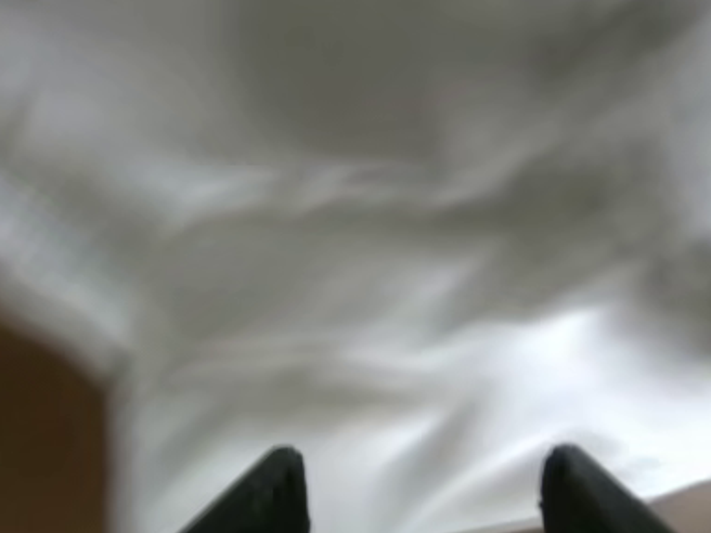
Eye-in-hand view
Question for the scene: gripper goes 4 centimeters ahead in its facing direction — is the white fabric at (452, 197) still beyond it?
Yes
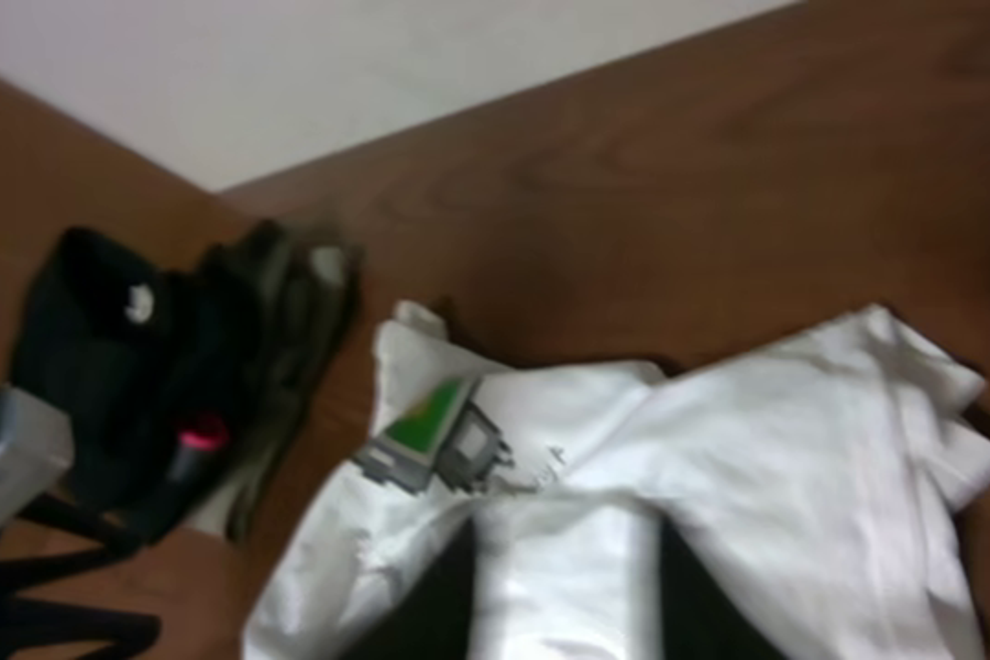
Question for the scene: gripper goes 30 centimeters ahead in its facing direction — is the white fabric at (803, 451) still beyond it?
No
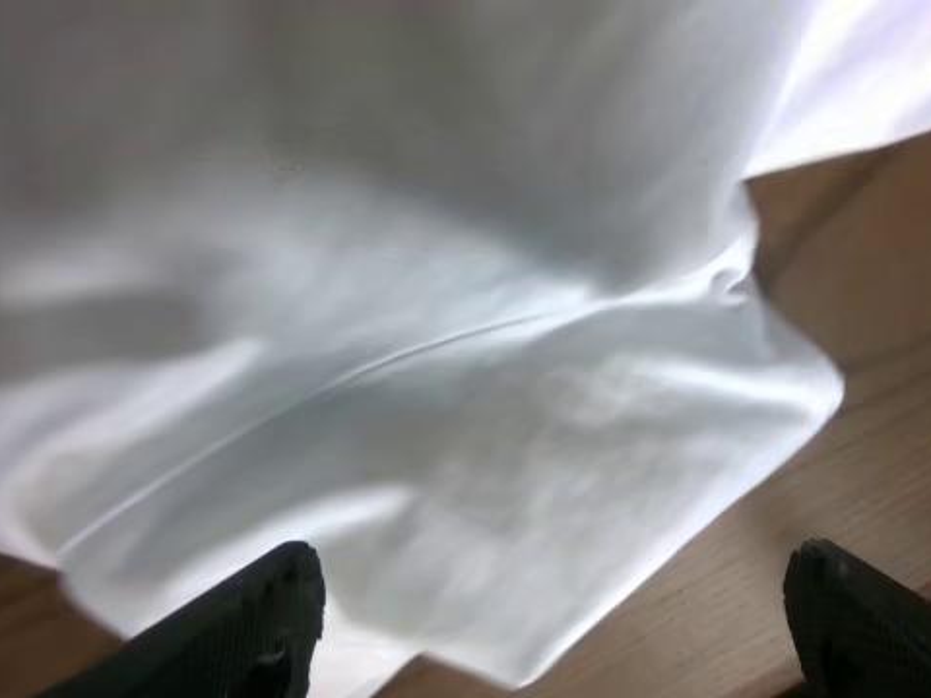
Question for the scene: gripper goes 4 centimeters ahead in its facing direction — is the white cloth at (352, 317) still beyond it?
Yes
